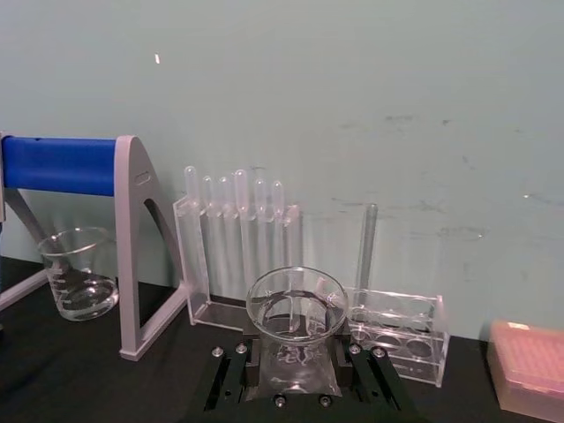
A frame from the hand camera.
Please determine how far apart pixel (219, 322) and pixel (55, 222) are. (in cm) A rough figure will do. Tell me briefly. -> The real-world distance between pixel (219, 322) and pixel (55, 222) is approximately 38 cm.
What's the 3D distance pixel (242, 77) to pixel (452, 50) in cm? A rough figure will do. Tell me briefly. -> distance from pixel (242, 77) to pixel (452, 50) is roughly 23 cm
I need the actual distance from pixel (82, 95) to pixel (183, 172), not the on-screen one. (in cm) A rough figure will do. Tell me briefly. -> A straight line from pixel (82, 95) to pixel (183, 172) would be 19 cm long.
So which is further, pixel (183, 172) or pixel (452, 50)? Tell me briefly. -> Checking pixel (183, 172) against pixel (452, 50), the farther from the camera turns out to be pixel (183, 172).
From where this photo was taken, how far away is pixel (55, 222) in cm? A rough figure will do. Tell me briefly. -> The camera sees pixel (55, 222) at a depth of 63 cm.
Where along the depth axis is pixel (82, 95), counting from the camera in cm? A rough figure will do. Tell me briefly. -> The depth of pixel (82, 95) is 51 cm.
At what distance from the camera does pixel (335, 195) appear in cm? A rough figure will do. Tell me briefly. -> The estimated depth of pixel (335, 195) from the camera is 44 cm.
farther from camera: pixel (242, 77) than pixel (219, 322)? -> No.
